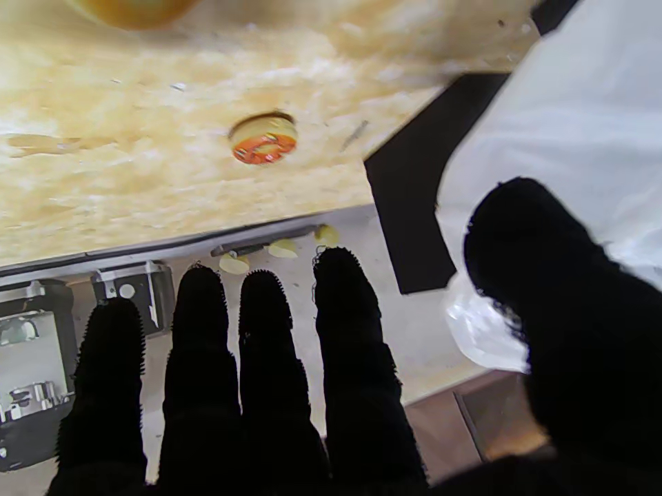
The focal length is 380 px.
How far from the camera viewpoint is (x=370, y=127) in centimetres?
32.4

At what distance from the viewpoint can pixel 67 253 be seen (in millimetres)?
443

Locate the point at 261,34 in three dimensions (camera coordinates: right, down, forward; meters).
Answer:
(-0.033, -0.102, 0.176)

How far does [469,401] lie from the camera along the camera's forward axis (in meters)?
0.605

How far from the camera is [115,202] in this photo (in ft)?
1.097

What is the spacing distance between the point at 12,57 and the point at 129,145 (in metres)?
0.098

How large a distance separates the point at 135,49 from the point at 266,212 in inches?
14.26

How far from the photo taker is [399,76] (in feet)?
0.825

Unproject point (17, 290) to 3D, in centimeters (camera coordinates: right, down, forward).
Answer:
(-39.4, 5.3, 43.9)

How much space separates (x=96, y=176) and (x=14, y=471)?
39.2 cm

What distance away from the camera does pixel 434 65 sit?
0.250m

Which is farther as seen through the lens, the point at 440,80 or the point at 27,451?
the point at 27,451

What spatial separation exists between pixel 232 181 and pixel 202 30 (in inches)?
8.08

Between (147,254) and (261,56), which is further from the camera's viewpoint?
(147,254)

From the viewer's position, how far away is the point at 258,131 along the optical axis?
0.249m

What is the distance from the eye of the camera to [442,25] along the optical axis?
0.691ft

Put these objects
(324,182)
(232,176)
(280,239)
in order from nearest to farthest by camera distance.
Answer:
(232,176) < (324,182) < (280,239)

